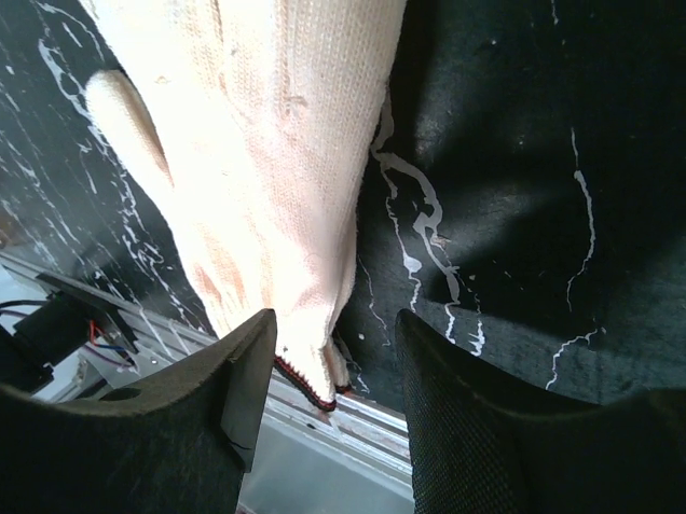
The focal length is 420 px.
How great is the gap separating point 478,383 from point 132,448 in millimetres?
60

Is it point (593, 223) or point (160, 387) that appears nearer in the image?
point (160, 387)

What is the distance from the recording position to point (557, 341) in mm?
132

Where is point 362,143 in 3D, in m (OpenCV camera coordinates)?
(0.005, -0.030, 0.113)

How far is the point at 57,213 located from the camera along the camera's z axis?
351mm

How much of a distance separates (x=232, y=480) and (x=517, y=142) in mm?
101

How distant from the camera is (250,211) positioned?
15.1 centimetres

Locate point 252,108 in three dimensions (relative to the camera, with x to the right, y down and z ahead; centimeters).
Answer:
(-2.6, -4.3, 12.2)

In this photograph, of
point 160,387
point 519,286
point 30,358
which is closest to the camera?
point 160,387

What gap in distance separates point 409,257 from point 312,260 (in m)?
0.03

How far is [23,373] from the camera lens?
42.4 cm

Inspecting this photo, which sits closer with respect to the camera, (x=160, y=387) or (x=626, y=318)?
(x=160, y=387)

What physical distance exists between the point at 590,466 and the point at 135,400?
0.06 metres

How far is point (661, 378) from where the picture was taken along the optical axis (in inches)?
4.66

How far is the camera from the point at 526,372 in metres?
0.15

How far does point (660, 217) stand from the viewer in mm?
94

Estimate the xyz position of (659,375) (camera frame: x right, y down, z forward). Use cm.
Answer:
(9.0, 3.4, 11.8)

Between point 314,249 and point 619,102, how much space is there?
0.307 feet

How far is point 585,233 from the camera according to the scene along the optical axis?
0.350 feet

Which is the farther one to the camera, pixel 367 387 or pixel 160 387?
pixel 367 387

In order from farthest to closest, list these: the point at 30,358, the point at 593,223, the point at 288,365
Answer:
the point at 30,358, the point at 288,365, the point at 593,223

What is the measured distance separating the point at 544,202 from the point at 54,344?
512 mm

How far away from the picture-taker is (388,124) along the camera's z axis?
121mm
